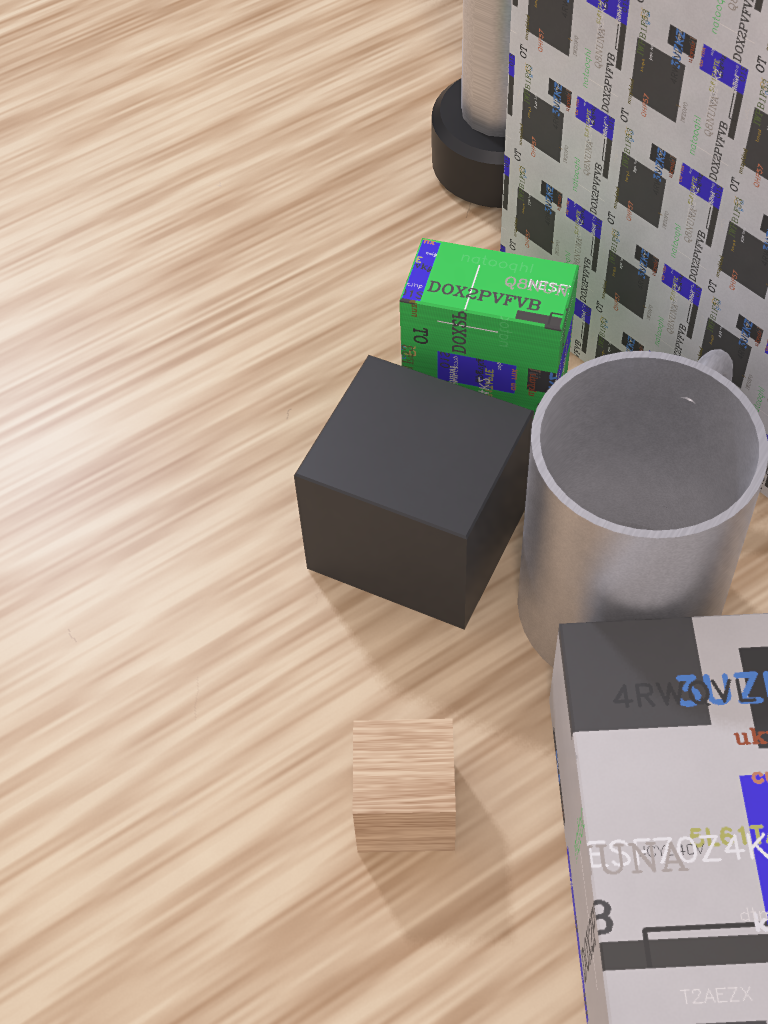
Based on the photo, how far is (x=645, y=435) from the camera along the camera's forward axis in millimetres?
545

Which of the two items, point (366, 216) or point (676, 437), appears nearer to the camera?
point (676, 437)

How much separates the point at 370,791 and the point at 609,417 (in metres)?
0.162

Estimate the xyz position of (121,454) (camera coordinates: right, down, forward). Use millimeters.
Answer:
(-113, -25, 627)

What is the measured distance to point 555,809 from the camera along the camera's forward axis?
0.528 m

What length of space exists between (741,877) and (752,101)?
9.80 inches

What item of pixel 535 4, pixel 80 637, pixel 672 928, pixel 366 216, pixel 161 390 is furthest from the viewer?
pixel 366 216

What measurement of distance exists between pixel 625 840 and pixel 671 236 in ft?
0.749

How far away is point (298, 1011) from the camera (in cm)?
49.0

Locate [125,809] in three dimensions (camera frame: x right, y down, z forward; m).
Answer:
(-0.095, 0.109, 0.534)

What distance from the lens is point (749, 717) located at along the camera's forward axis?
1.581ft

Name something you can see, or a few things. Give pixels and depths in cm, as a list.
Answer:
- mug (637, 474): 56.6 cm

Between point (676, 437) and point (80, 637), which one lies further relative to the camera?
point (80, 637)

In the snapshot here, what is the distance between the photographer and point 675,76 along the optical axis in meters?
0.497

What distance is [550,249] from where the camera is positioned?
0.614 metres

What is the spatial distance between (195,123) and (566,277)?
275 mm

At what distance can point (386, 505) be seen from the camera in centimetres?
52.7

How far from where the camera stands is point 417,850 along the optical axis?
520 mm
